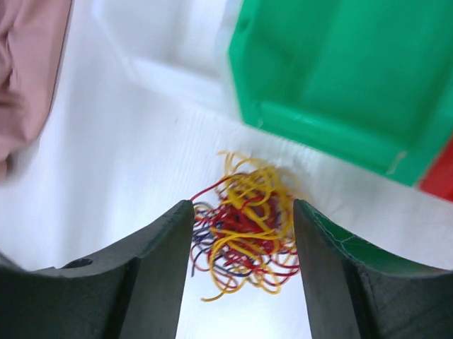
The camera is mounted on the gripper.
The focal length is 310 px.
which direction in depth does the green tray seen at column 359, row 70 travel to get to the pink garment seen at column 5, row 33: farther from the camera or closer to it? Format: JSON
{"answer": "farther"}
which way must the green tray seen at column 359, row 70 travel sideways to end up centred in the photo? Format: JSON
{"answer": "left"}
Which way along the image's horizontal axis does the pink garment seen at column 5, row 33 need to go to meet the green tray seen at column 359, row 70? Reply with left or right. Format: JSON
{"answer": "right"}
